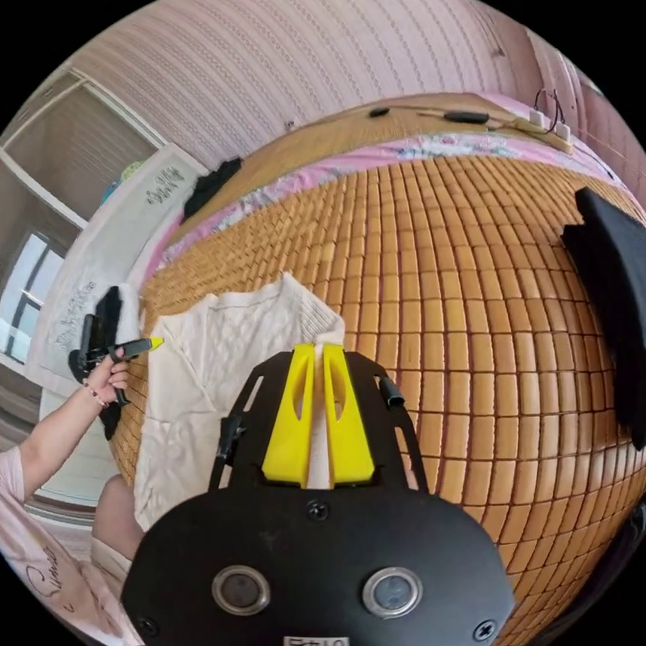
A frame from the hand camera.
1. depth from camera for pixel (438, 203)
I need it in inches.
about 10.8in
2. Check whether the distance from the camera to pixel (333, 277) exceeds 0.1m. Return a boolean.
true
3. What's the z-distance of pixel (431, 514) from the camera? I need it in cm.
about 3.6cm
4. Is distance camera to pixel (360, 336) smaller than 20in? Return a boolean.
true
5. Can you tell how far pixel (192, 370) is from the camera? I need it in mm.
about 346mm
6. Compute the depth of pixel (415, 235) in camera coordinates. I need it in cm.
about 26.6cm
